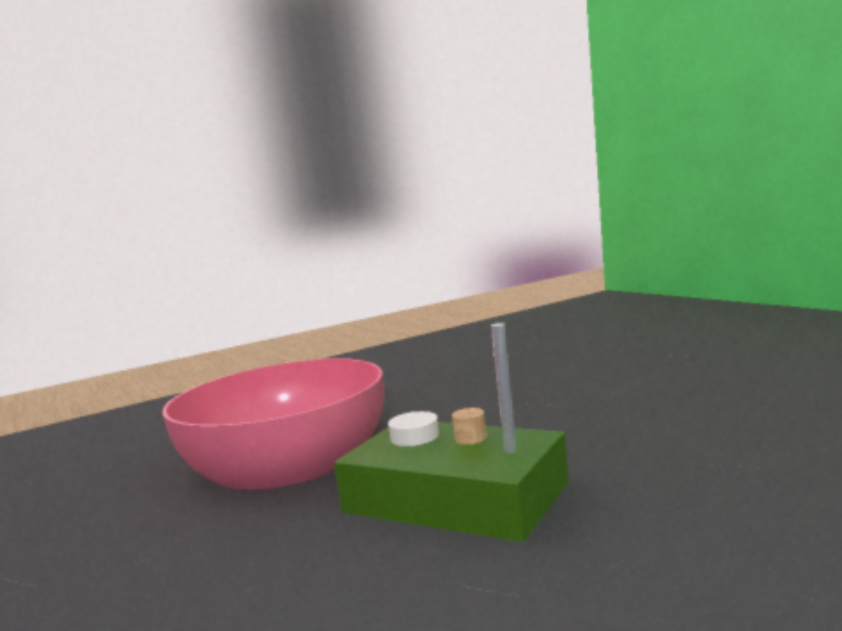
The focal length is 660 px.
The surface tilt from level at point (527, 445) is 0 degrees.
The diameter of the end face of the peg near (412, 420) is 1.1 in.
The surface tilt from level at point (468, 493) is 90 degrees.
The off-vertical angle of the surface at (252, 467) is 24 degrees.
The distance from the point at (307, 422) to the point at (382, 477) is 2.6 in.
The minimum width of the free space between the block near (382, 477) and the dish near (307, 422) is 0.8 in.
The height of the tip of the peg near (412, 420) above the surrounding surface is 0.4 in.
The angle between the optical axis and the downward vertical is 80 degrees.
